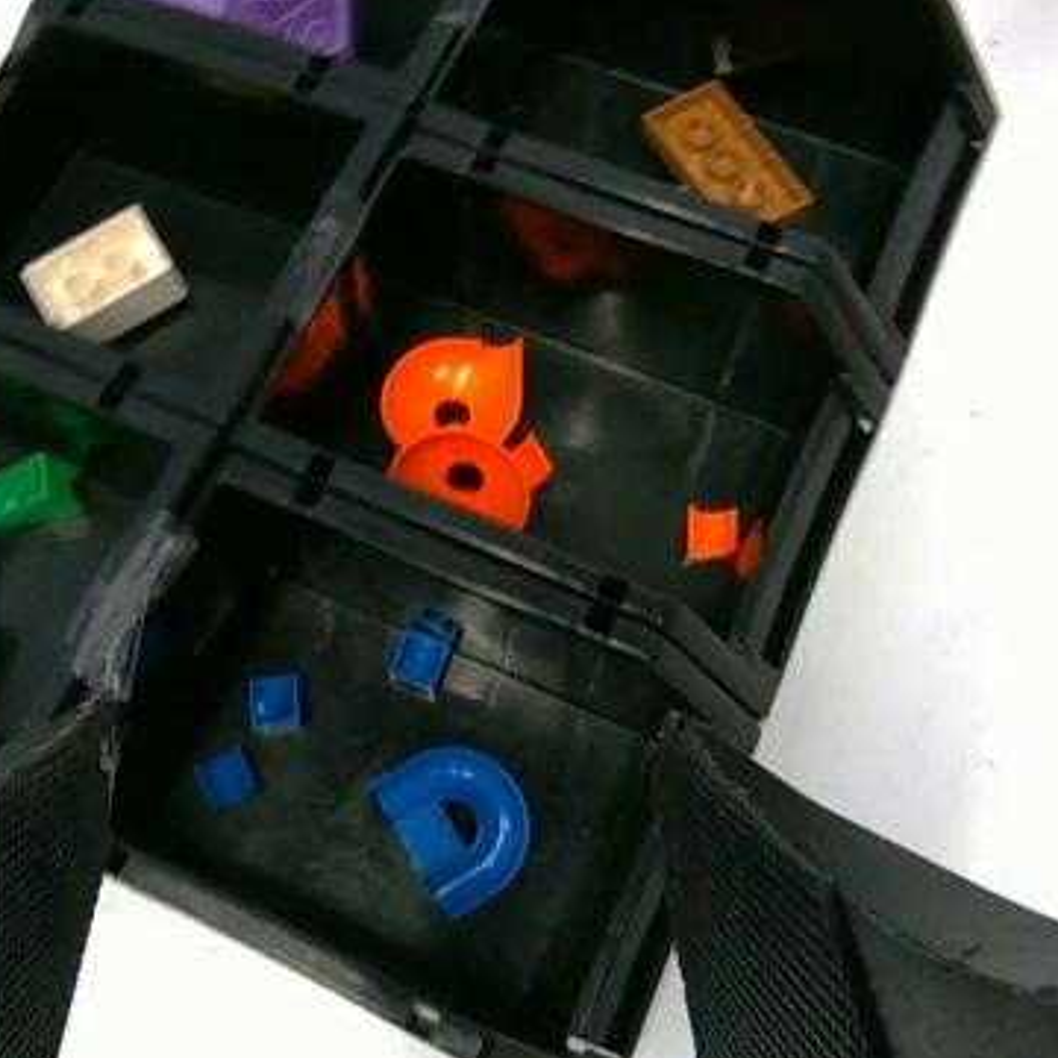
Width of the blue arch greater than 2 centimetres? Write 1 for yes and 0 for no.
1
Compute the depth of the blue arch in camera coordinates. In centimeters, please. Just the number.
35.7
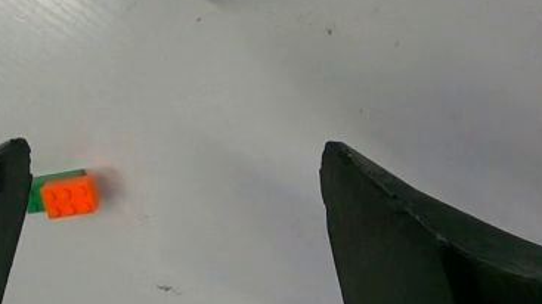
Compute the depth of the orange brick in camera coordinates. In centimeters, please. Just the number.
27.5
